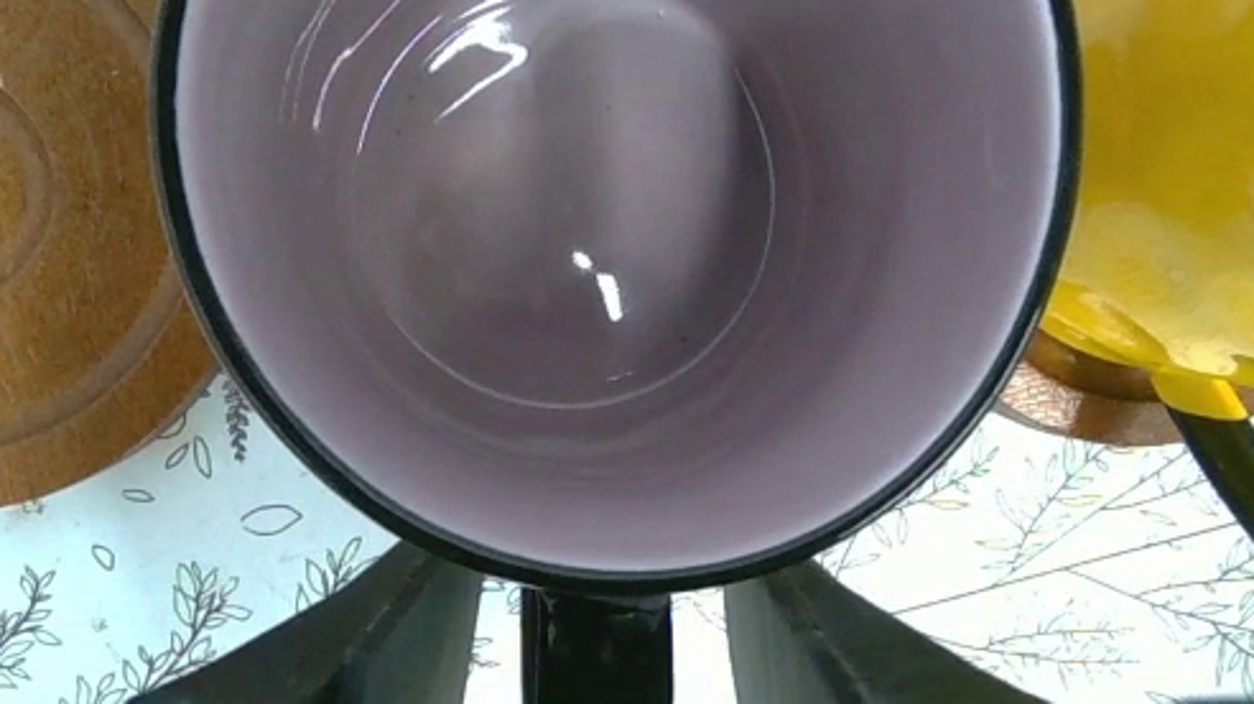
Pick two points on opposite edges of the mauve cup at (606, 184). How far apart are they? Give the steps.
True size ≈ 8.5 cm
Edges: (159, 184), (1071, 184)
Apparent size = 1071 − 159 = 912 px
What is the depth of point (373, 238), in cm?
13.0
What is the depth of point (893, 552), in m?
0.199
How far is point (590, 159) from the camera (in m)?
0.139
